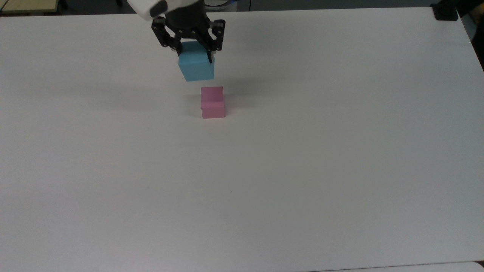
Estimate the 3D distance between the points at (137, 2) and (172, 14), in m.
0.07
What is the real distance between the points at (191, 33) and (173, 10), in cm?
7.4
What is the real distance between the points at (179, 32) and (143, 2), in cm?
12.2
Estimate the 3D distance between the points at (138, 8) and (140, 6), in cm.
0.5
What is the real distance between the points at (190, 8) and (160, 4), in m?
0.06
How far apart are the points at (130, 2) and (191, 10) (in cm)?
9.9
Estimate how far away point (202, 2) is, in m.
0.59
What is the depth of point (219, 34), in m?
0.64
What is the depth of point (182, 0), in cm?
53.7
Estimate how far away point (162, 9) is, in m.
0.53
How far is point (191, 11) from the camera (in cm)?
57.2
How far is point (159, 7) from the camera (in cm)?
52.8
